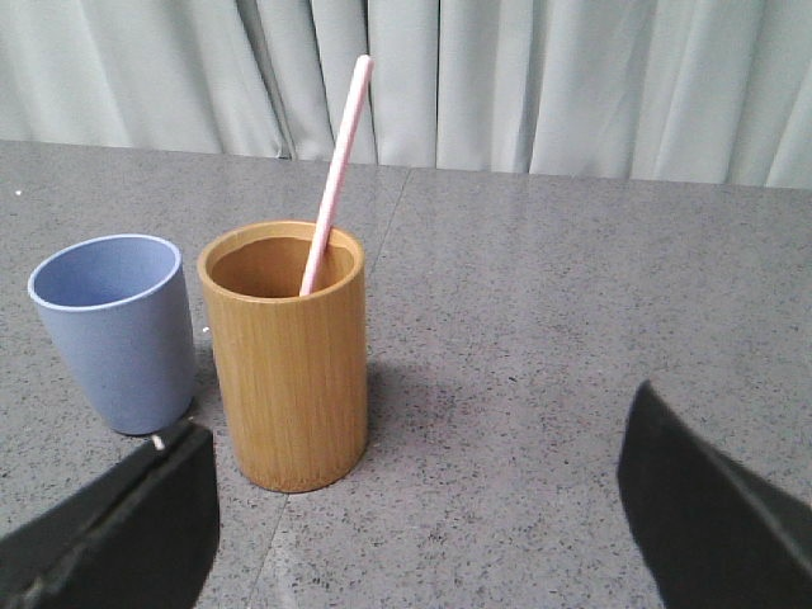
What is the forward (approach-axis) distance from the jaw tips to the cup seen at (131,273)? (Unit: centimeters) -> About 26.6 centimeters.
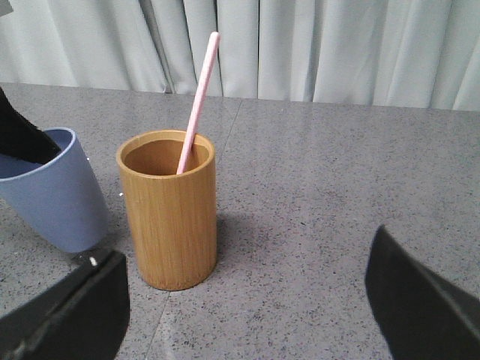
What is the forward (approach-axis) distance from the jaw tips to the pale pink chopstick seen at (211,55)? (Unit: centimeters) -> About 23.6 centimeters.
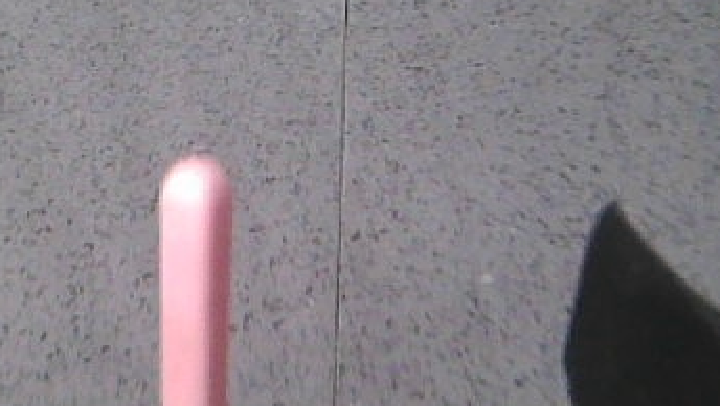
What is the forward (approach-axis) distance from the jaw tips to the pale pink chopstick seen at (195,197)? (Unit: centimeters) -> About 1.3 centimeters.
